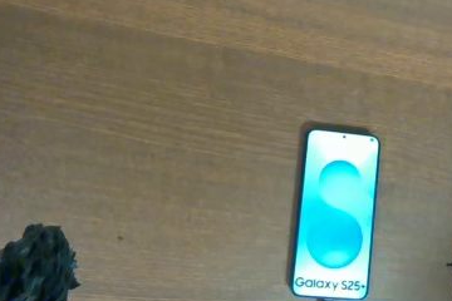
How far does the slippery-looking phone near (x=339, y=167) lie from the point of view of this shot? -> Somewhere near 401 millimetres.
How far sideways must you move the gripper to be aligned with the slippery-looking phone? -> About 70 millimetres right, I think.
